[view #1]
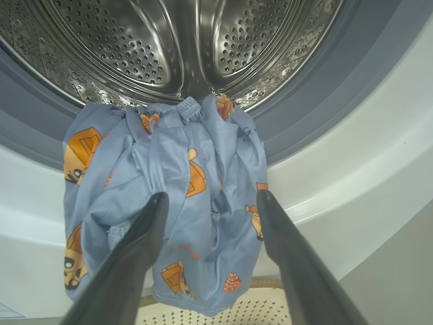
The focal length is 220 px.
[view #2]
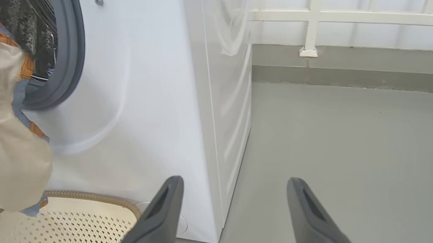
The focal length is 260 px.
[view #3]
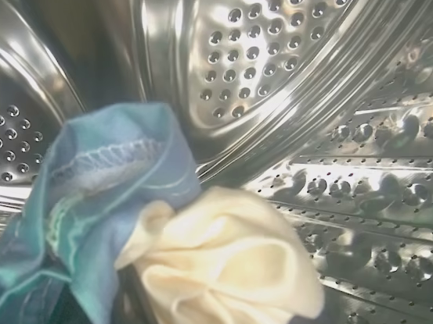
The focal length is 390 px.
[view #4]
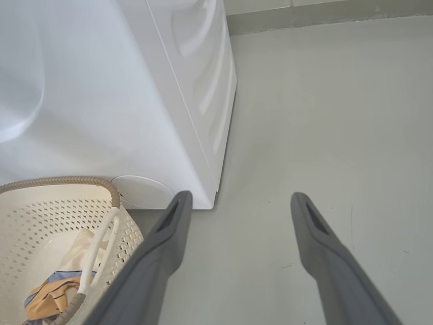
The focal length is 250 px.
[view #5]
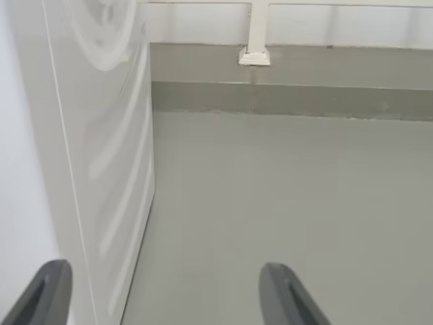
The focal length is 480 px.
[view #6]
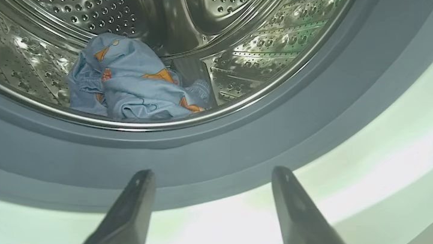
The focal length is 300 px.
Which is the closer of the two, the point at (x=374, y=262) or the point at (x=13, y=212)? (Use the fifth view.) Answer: The point at (x=13, y=212).
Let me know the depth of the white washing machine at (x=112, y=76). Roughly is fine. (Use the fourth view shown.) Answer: 0.24 m.
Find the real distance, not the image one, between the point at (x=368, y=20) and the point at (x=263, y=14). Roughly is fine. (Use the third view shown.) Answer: 0.07 m.
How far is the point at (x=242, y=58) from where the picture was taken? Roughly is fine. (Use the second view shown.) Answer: 0.51 m.
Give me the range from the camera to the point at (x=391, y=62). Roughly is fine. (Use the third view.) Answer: 0.30 m.
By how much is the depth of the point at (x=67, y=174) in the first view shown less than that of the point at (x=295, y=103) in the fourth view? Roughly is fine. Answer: 0.39 m.
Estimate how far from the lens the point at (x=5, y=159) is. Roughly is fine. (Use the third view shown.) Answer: 0.28 m.
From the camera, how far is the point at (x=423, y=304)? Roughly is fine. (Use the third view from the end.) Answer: 0.28 m.
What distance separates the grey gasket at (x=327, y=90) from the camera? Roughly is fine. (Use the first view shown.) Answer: 0.15 m.
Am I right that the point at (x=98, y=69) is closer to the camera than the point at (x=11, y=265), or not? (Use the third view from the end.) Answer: Yes.
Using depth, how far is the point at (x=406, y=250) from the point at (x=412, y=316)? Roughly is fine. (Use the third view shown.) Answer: 0.04 m.
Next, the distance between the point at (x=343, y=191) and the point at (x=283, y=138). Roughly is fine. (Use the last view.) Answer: 0.08 m.
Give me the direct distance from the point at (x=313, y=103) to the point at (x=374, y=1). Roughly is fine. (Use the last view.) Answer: 0.06 m.
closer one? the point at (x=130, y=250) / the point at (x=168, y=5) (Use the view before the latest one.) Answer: The point at (x=130, y=250).
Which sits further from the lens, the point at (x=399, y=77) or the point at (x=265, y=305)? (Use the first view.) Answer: The point at (x=265, y=305).
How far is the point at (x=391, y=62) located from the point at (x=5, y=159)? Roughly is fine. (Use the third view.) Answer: 0.29 m.
